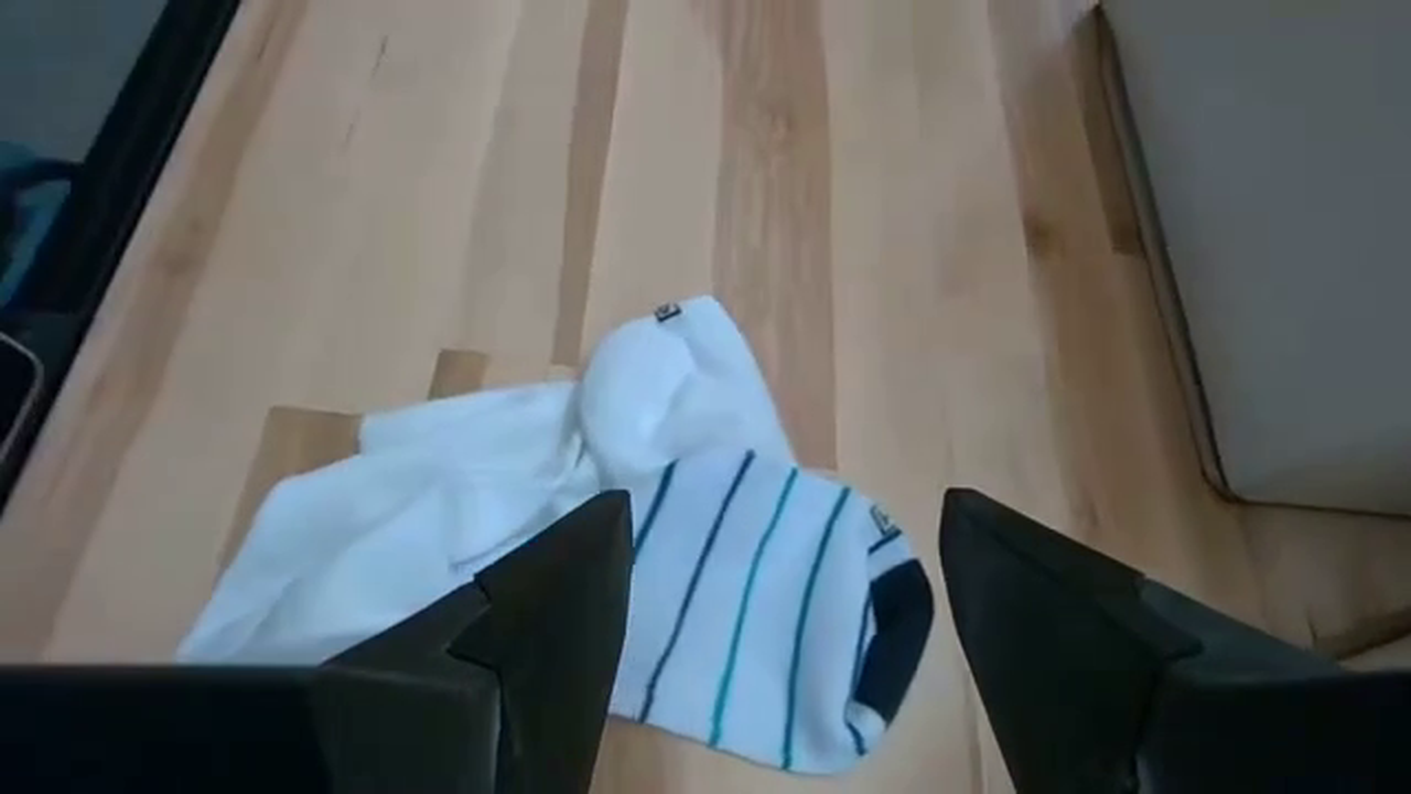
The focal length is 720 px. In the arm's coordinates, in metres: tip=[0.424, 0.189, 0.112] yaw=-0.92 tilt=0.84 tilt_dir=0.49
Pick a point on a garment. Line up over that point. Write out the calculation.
Garment: at (781, 592)
Spot straight below the gripper: (689, 630)
Gap right in the picture ~ 0.027 m
Gap up in the picture ~ 0.012 m
Picture right, in the arm's axes = (cos(yaw), sin(yaw)) = (cos(-0.92), sin(-0.92)) = (0.606, -0.796)
Picture up, in the arm's axes = (-sin(yaw), cos(yaw)) = (0.796, 0.606)
Move = gap right * picture right + gap up * picture up = 0.027 * (0.606, -0.796) + 0.012 * (0.796, 0.606) = (0.026, -0.014) m
New position = tip + move = (0.424, 0.189) + (0.026, -0.014) = (0.450, 0.175) m
Length of the move = sqrt(0.026**2 + (-0.014)**2) = 0.030 m
Lined up before moving (within 0.02 m)? 0.030 >= 0.02, so no
